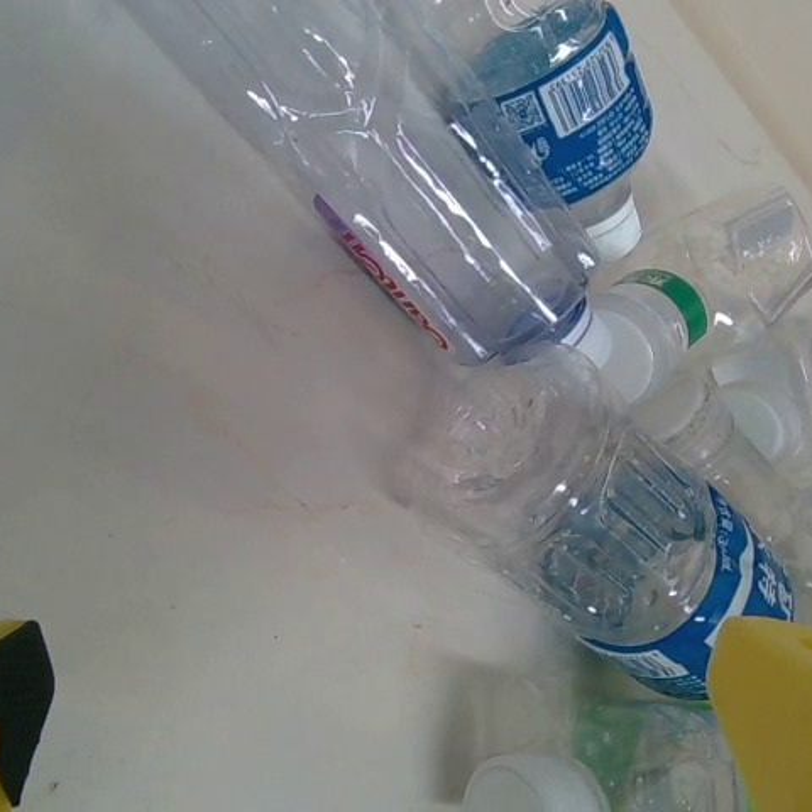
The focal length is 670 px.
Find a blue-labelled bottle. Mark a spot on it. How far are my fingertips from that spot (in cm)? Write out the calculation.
Where the fingertips would meet: pixel (377, 652), depth ≈ 9.4 cm
Blue-labelled bottle: pixel (528, 464), depth ≈ 16.7 cm
Forward = object depth - fingertip depth = 16.7 - 9.4 = 7.3 cm
Right of the fingertips ≈ 3.9 cm
Down from the fingertips ≈ -2.0 cm
Distance = √(forward² + right² + down²) = √(7.3² + 3.9² + (-2.0)²) = 8.5 cm
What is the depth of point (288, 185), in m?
0.20
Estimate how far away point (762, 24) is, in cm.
42.6
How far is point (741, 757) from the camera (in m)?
0.09
